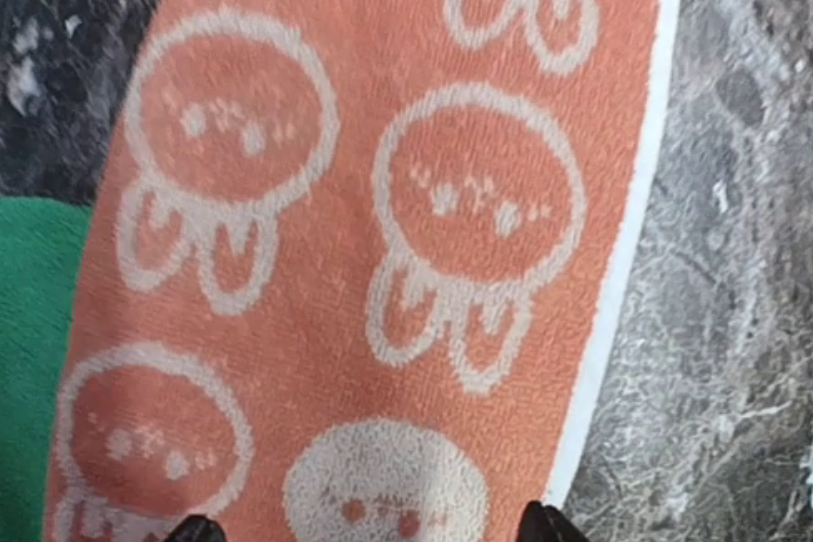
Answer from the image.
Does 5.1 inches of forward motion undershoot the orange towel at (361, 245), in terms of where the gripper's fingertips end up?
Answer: nope
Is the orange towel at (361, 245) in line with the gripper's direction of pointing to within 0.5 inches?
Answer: nope
